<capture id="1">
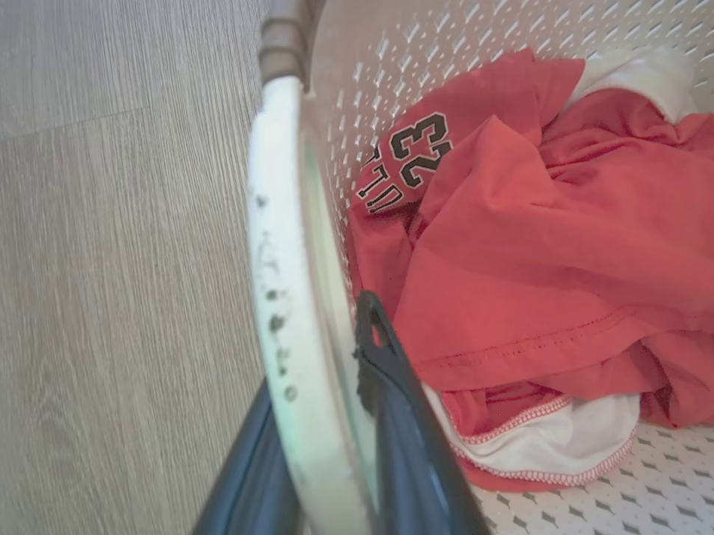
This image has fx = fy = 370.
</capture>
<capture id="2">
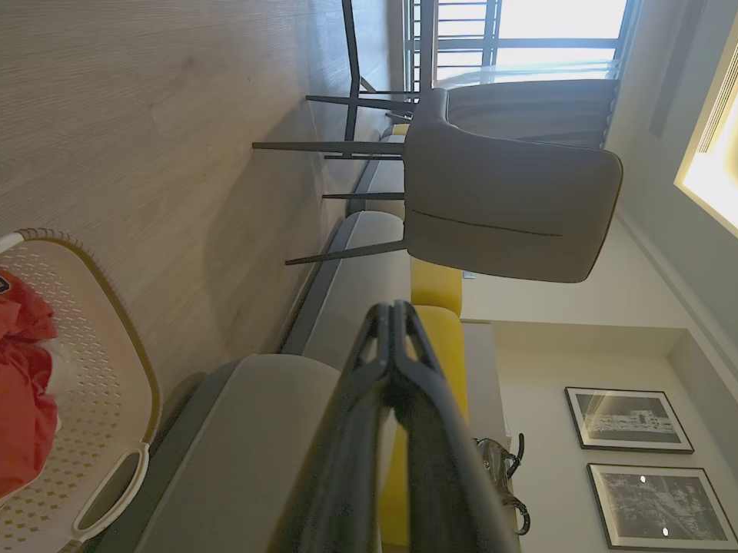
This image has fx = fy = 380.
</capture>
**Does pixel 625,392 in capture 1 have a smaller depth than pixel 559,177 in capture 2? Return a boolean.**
true

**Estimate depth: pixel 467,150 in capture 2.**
approx. 37in

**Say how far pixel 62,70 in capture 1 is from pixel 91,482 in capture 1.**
approx. 13in

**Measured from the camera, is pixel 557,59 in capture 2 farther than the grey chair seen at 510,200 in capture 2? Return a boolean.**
true

